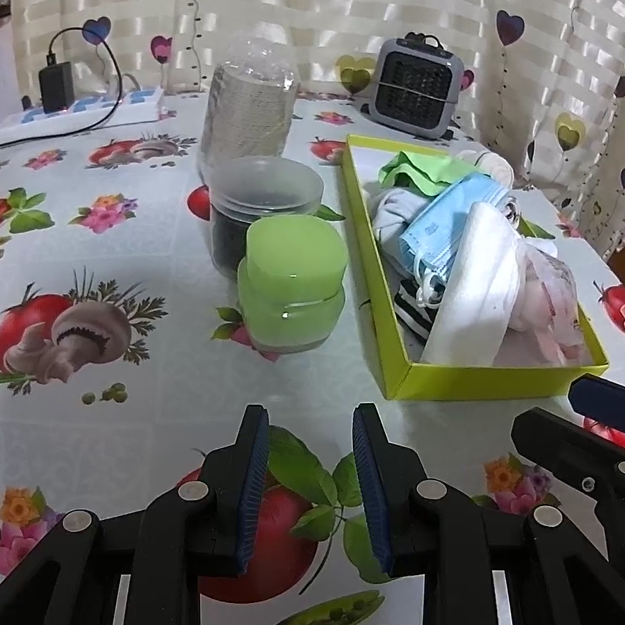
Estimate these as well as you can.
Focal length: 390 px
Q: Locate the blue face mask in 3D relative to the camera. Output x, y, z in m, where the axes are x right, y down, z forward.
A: 0.069, -0.040, 0.210
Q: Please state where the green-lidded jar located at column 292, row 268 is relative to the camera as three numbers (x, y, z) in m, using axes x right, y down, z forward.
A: -0.007, -0.022, 0.174
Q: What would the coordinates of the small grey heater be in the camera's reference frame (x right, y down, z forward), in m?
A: 0.150, -0.318, 0.437
